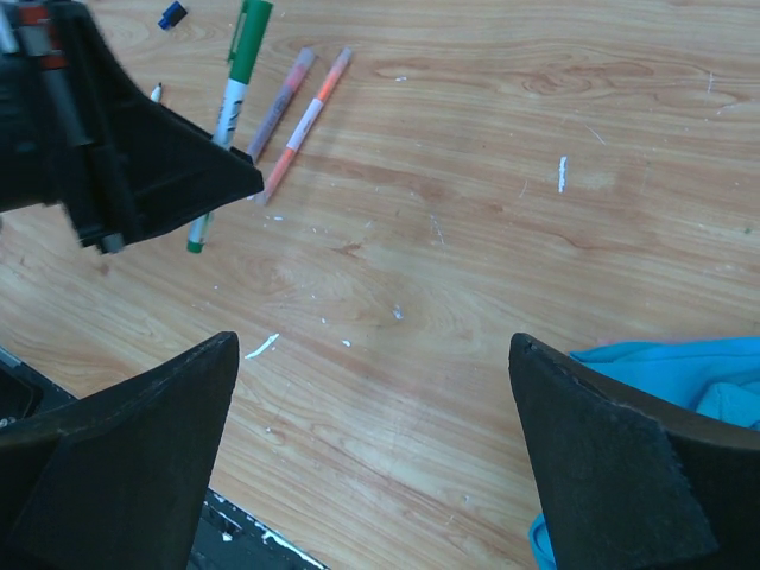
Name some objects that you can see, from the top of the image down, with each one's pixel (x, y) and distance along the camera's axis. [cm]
purple marker: [305, 58], 41.3 cm
orange marker: [339, 67], 39.7 cm
blue cloth: [717, 379], 22.1 cm

